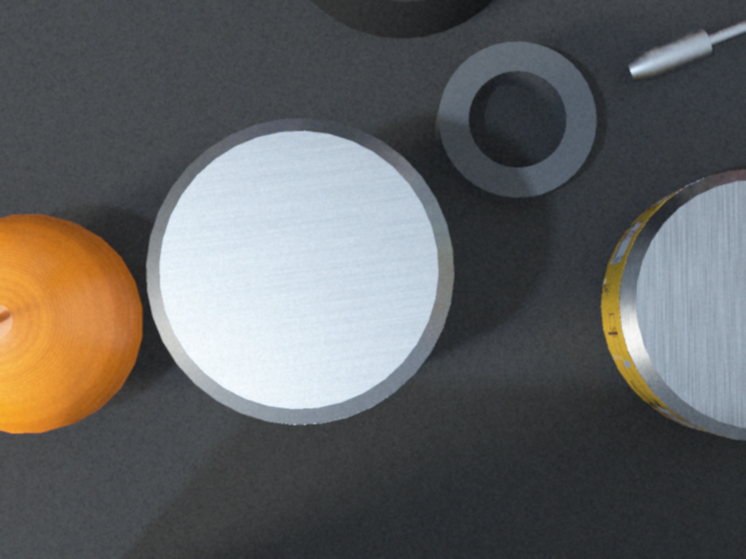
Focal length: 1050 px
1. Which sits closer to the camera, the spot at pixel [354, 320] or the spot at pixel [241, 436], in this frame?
the spot at pixel [354, 320]
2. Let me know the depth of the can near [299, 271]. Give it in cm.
~24.9cm
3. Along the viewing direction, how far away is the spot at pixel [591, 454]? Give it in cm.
~35.5cm
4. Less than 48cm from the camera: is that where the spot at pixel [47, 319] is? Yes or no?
yes
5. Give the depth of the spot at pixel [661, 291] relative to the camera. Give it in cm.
~32.3cm
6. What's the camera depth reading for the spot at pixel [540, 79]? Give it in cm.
~34.6cm
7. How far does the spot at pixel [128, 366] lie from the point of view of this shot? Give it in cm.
~32.3cm
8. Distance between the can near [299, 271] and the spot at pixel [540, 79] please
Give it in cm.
~13.8cm
